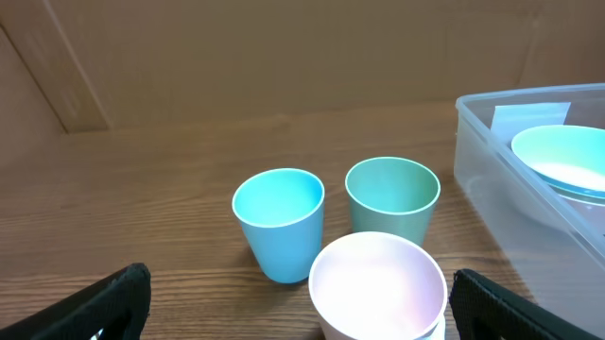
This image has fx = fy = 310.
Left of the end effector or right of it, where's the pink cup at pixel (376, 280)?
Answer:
right
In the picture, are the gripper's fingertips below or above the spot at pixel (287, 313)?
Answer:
above
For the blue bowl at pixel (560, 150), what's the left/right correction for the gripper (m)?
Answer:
right 0.282 metres
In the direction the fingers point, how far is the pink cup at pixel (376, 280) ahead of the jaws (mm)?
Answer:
about 92 millimetres
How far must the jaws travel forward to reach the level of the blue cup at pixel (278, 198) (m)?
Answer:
about 0.178 metres
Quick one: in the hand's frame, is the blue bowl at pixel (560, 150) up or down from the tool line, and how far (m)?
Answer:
down 0.055 metres
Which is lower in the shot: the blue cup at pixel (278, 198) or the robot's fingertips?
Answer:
the robot's fingertips
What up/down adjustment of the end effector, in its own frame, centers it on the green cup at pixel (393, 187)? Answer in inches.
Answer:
down 2.8 inches
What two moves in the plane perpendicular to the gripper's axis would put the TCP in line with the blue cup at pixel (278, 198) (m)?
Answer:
left 0.024 metres, then down 0.079 metres
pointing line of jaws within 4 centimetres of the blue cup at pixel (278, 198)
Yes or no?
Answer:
no
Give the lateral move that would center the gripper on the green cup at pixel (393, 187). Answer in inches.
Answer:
right 3.4 inches
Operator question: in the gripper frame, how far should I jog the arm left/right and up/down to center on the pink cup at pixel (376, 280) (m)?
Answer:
right 0.053 metres, then down 0.094 metres
